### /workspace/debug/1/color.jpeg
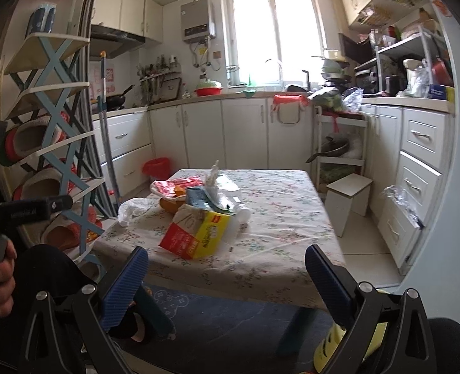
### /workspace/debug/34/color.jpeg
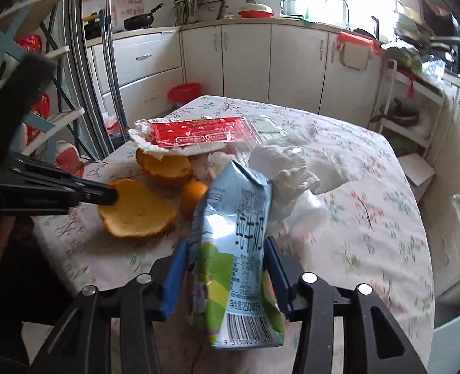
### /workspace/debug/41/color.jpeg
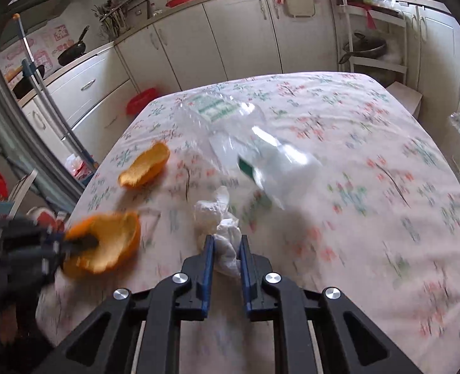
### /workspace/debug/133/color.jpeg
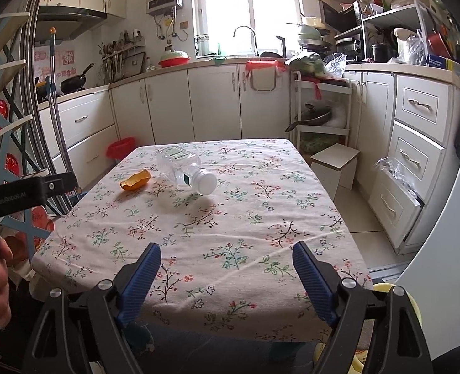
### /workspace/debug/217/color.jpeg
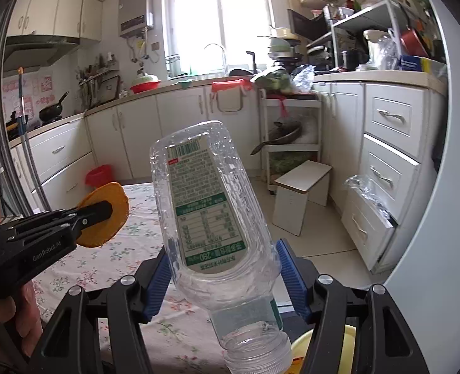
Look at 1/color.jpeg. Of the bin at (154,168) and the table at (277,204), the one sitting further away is the bin.
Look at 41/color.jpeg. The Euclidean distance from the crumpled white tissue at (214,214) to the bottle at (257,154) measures five centimetres.
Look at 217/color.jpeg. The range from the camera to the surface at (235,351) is eight centimetres.
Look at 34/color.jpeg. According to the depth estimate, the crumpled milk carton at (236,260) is ten centimetres from the camera.
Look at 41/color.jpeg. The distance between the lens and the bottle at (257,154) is thirteen centimetres.
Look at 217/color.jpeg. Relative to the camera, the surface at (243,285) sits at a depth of eight centimetres.
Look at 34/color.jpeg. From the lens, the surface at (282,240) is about seventeen centimetres away.
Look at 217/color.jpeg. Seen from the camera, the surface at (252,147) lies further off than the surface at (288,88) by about forty-one centimetres.
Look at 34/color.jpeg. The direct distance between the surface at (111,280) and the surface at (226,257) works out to twelve centimetres.
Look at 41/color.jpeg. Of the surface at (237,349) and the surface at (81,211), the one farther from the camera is the surface at (81,211).
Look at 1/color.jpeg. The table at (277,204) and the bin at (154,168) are one hundred thirty-eight centimetres apart.
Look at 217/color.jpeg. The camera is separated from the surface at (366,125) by sixty-one centimetres.
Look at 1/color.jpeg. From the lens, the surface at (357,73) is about one hundred twenty-five centimetres away.
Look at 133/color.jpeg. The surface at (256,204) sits twenty-nine centimetres from the camera.
